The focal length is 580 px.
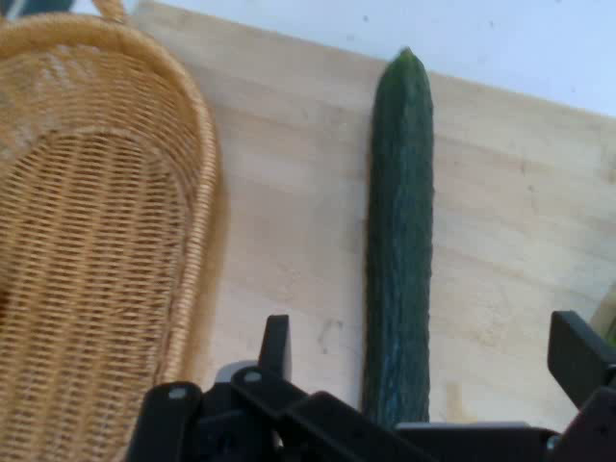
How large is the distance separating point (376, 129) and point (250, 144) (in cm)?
9.7

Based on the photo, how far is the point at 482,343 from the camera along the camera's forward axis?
12.98 inches

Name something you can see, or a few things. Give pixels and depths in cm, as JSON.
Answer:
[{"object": "cucumber", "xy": [399, 240], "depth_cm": 32.5}]

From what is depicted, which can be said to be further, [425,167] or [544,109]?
[544,109]

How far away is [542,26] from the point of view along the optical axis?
40.7 centimetres

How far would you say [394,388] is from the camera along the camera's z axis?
0.30 m

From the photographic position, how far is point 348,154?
392mm

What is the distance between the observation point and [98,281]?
1.266ft

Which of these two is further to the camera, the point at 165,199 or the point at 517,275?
the point at 165,199

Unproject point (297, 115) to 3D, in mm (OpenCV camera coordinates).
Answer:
(-7, -82, 411)

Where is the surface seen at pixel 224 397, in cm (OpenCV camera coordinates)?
(-1.8, 3.6, 12.7)

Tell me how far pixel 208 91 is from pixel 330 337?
0.679ft

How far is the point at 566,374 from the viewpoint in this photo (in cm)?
15.9

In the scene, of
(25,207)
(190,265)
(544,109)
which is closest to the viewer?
(190,265)

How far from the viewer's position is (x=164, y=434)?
0.11 m

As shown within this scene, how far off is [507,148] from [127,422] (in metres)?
0.29

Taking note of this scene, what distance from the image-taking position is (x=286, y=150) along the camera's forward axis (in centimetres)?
40.2

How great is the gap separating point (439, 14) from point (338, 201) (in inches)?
6.53
